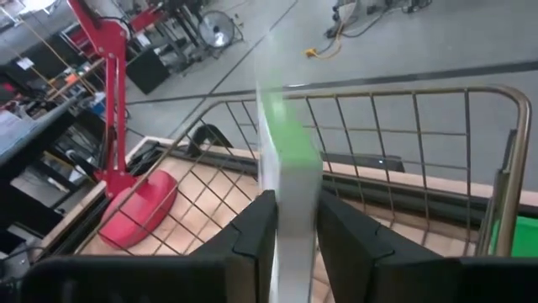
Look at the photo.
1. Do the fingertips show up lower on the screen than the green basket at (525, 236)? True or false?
False
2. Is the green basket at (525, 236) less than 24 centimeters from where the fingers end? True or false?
True
